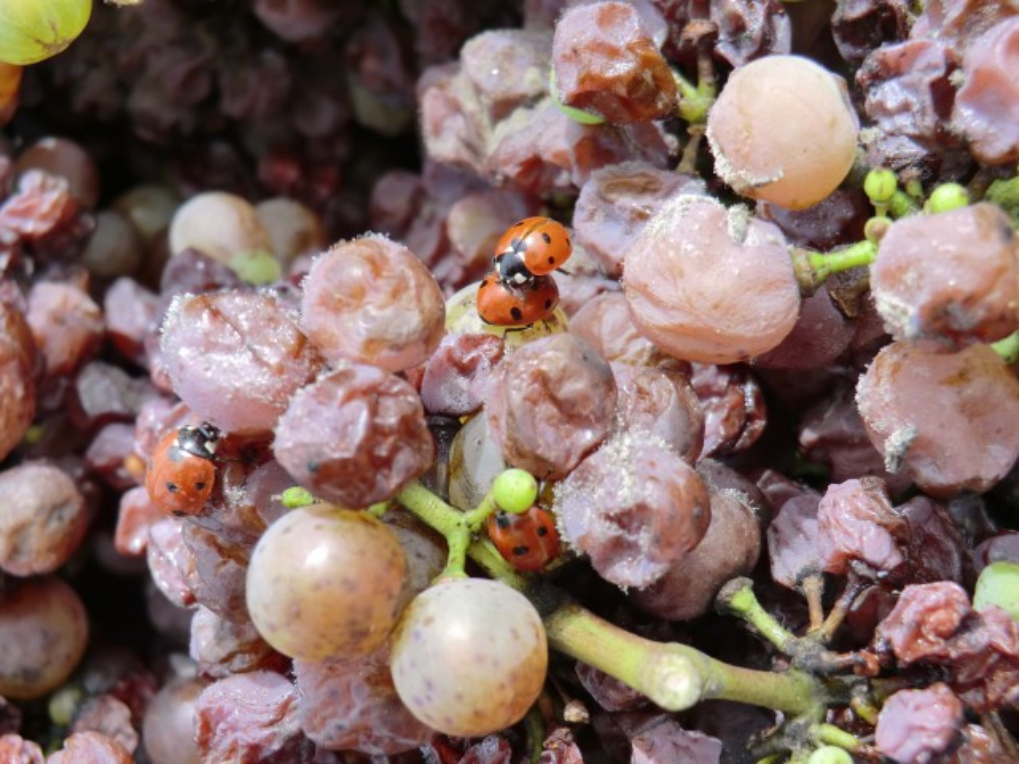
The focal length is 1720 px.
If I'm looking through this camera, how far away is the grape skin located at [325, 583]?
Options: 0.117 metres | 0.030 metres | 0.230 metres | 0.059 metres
0.117 metres
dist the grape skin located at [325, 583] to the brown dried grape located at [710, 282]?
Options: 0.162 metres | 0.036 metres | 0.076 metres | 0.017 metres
0.036 metres
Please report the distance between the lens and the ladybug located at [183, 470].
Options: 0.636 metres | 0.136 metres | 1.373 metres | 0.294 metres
0.136 metres
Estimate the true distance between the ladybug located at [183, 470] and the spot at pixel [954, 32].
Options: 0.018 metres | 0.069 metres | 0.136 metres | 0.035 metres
0.069 metres
